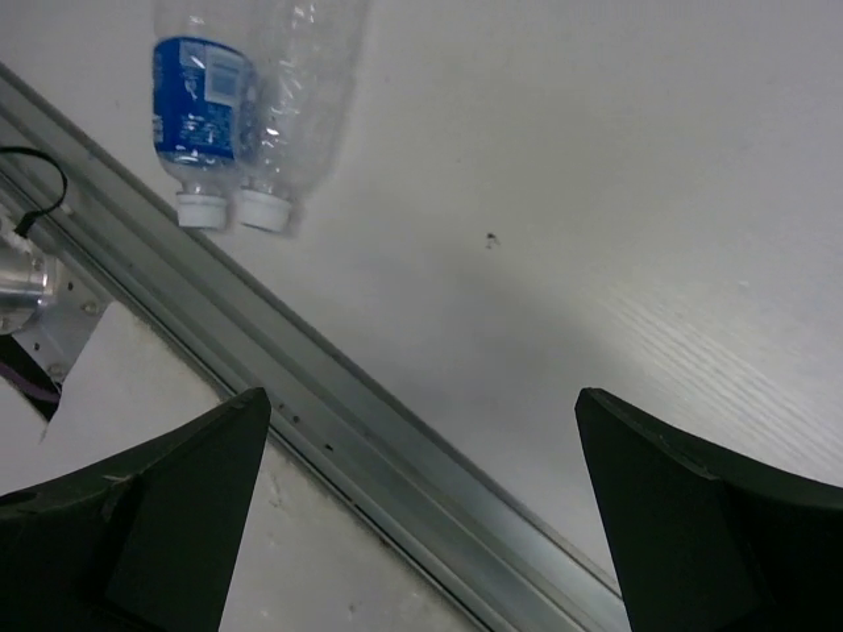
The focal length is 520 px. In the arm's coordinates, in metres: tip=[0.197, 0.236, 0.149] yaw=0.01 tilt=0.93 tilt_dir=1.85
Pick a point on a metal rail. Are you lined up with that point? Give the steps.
Metal rail: pixel (495, 560)
Spot straight below the gripper: (516, 370)
Error right in the picture ≈ -0.013 m
Error up in the picture ≈ -0.113 m
Picture right, in the arm's axes = (cos(yaw), sin(yaw)) = (cos(0.01), sin(0.01)) = (1.000, 0.010)
Picture up, in the arm's axes = (-sin(yaw), cos(yaw)) = (-0.010, 1.000)
Move = error right × picture right + error up × picture up = -0.013 × (1.000, 0.010) + (-0.113) × (-0.010, 1.000) = (-0.012, -0.113) m
Goal = tip + move = (0.197, 0.236) + (-0.012, -0.113) = (0.185, 0.123) m
Distance to move = √((-0.012)² + (-0.113)²) = 0.114 m
Lined up (within 0.02 m)? 0.114 ≥ 0.02, so no
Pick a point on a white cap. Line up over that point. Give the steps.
White cap: pixel (200, 211)
Spot straight below the gripper: (516, 370)
Error right in the picture ≈ -0.199 m
Error up in the picture ≈ 0.103 m
Picture right, in the arm's axes = (cos(yaw), sin(yaw)) = (cos(0.01), sin(0.01)) = (1.000, 0.010)
Picture up, in the arm's axes = (-sin(yaw), cos(yaw)) = (-0.010, 1.000)
Move = error right × picture right + error up × picture up = -0.199 × (1.000, 0.010) + 0.103 × (-0.010, 1.000) = (-0.200, 0.101) m
Goal = tip + move = (0.197, 0.236) + (-0.200, 0.101) = (-0.003, 0.337) m
Distance to move = √((-0.200)² + 0.101²) = 0.224 m
Lined up already (within 0.02 m)? 0.224 ≥ 0.02, so no
